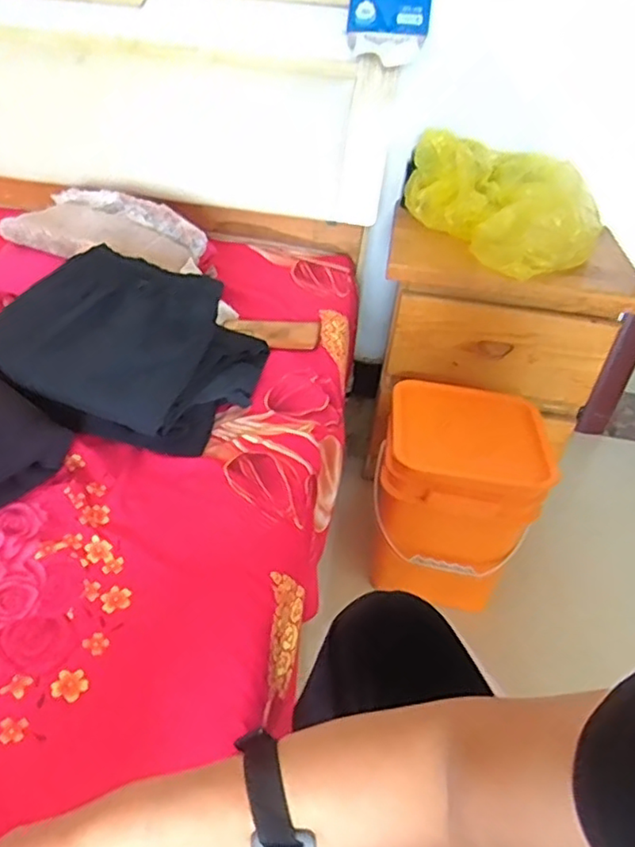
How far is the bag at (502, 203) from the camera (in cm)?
108.7
